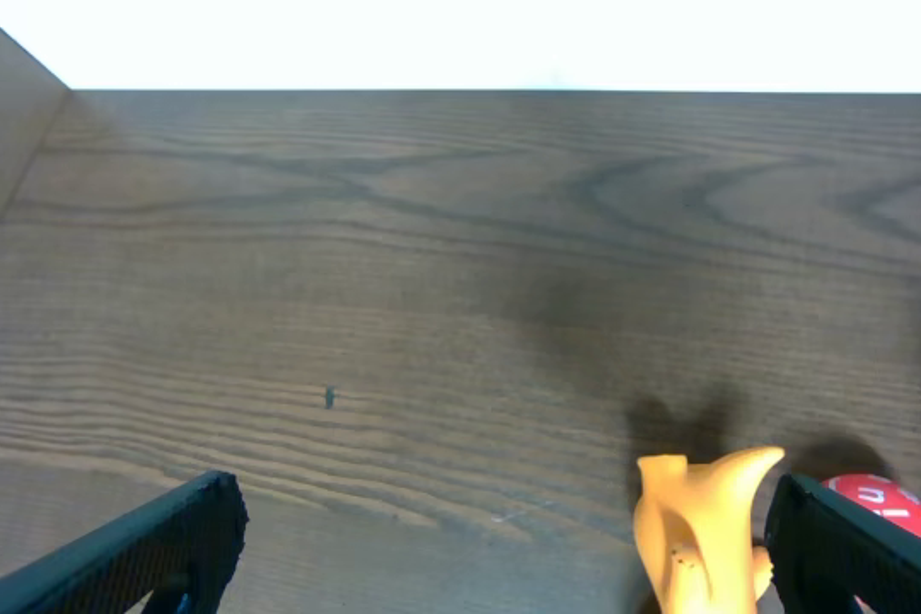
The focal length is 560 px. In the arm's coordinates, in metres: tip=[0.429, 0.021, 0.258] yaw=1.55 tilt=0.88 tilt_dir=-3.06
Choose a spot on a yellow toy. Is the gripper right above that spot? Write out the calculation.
Yellow toy: at (708, 572)
Where the gripper would land: (546, 539)
Gap right in the picture ~ 0.077 m
Gap up in the picture ~ -0.015 m
Picture right, in the arm's axes = (cos(yaw), sin(yaw)) = (cos(1.55), sin(1.55)) = (0.021, 1.000)
Picture up, in the arm's axes = (-sin(yaw), cos(yaw)) = (-1.000, 0.021)
Move = gap right * picture right + gap up * picture up = 0.077 * (0.021, 1.000) + (-0.015) * (-1.000, 0.021) = (0.017, 0.077) m
Goal = tip + move = (0.429, 0.021) + (0.017, 0.077) = (0.446, 0.098) m
Distance to move = sqrt(0.017**2 + 0.077**2) = 0.079 m
Lined up (within 0.02 m)? 0.079 >= 0.02, so no
